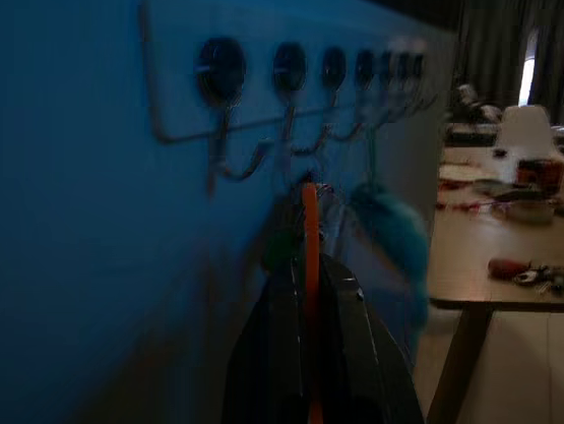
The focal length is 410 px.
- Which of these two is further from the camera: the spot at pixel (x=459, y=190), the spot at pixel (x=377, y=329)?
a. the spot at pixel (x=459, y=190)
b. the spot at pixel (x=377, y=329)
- a
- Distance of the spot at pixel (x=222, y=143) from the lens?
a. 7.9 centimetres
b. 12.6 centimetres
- b
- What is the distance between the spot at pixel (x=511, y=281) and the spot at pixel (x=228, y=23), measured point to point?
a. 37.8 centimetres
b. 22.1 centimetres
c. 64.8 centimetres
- c
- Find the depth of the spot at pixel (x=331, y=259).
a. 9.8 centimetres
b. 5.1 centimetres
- a
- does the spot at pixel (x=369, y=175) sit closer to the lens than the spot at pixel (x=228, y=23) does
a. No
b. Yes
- a
